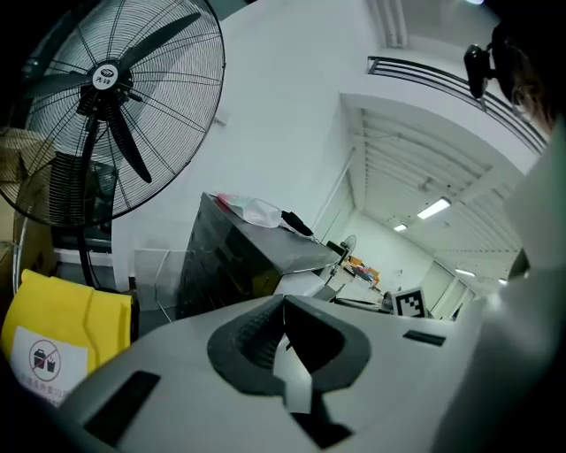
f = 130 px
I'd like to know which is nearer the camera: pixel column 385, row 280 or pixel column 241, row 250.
pixel column 241, row 250
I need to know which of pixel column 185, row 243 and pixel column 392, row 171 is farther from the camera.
pixel column 392, row 171
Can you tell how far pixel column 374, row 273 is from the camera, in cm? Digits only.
457.5
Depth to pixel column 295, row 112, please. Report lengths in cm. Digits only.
88.2
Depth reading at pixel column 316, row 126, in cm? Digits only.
111.5
